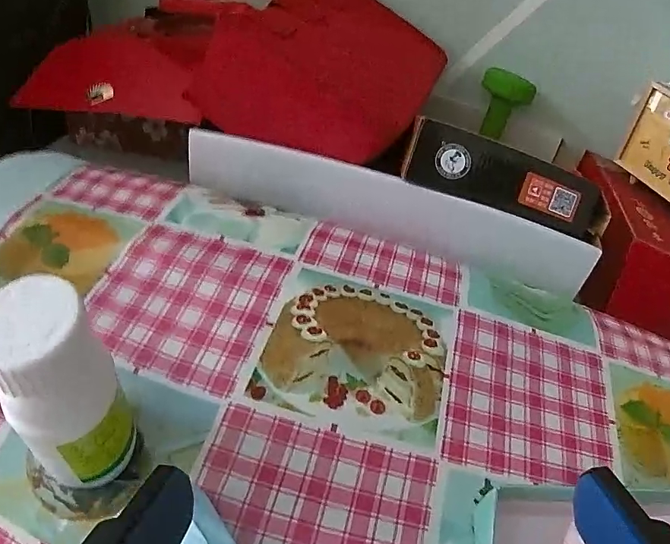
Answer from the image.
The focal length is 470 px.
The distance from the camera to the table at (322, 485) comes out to 8.7 inches.
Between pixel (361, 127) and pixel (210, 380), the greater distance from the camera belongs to pixel (361, 127).
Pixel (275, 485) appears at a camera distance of 8.6 inches.
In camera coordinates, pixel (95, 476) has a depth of 7.4 inches.
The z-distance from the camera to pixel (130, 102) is 18.1 inches.
